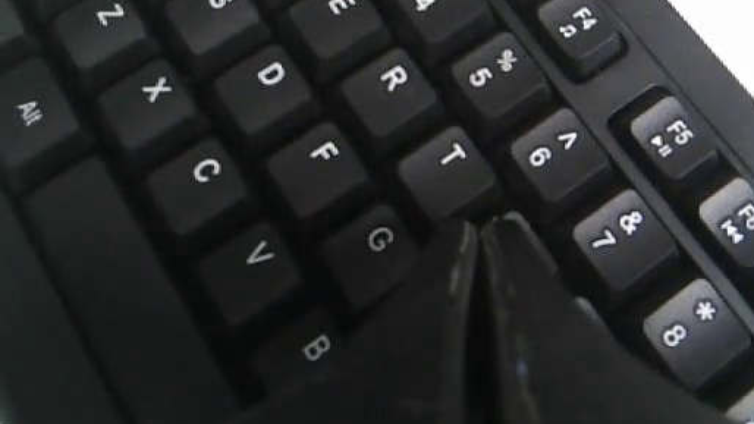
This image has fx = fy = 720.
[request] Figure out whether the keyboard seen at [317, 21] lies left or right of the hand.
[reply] Left, that's it.
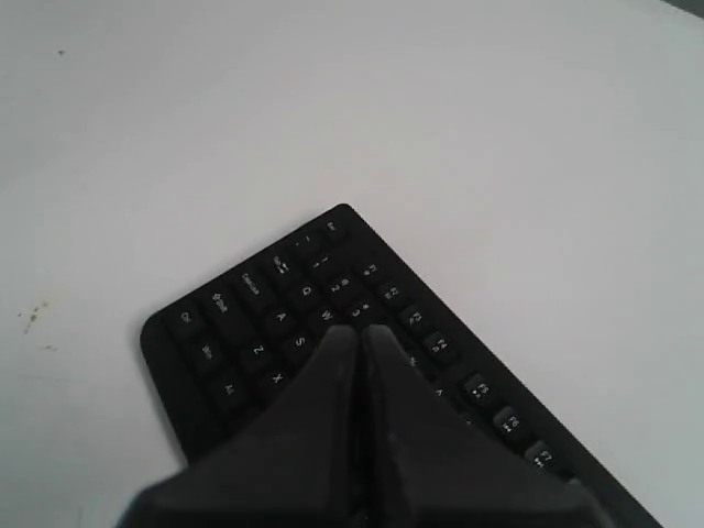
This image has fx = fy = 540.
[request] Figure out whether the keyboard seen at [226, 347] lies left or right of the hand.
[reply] Left, that's it.
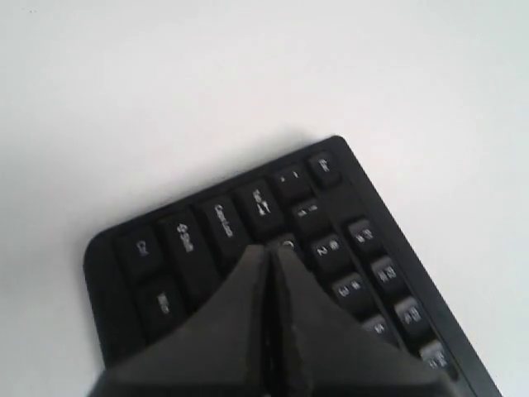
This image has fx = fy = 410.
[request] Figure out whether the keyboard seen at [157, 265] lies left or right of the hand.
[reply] Left, that's it.
